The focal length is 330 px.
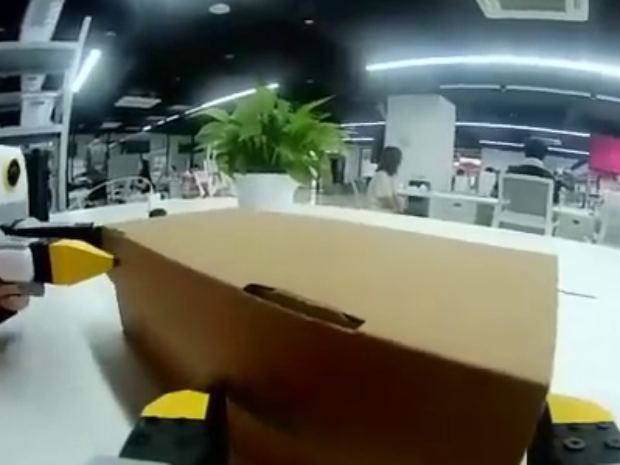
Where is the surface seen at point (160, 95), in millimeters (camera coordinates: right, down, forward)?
(-2650, -2338, 4890)

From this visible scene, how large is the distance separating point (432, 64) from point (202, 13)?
9.470ft

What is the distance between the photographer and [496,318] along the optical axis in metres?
0.072

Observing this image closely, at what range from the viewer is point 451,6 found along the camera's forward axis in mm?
2263

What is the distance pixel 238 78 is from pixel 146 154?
2237 millimetres

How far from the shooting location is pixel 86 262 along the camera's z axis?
173mm

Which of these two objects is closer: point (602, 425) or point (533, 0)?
point (602, 425)

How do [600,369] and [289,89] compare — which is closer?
[600,369]

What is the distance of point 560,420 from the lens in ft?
0.202

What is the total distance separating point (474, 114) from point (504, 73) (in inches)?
43.78

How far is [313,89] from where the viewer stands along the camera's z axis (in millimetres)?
4958

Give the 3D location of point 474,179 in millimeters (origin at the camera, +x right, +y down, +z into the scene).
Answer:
(2543, -863, 4619)

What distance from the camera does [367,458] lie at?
0.235 feet

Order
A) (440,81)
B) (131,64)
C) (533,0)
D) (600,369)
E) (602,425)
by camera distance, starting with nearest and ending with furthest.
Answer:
(602,425) → (600,369) → (533,0) → (131,64) → (440,81)

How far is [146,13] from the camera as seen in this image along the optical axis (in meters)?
2.511

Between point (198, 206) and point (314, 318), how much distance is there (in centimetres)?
123.5

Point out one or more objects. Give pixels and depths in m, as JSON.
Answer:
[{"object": "potted green plant", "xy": [266, 143], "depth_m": 0.716}, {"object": "box", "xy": [356, 338], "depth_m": 0.067}]

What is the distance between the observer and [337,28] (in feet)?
10.044
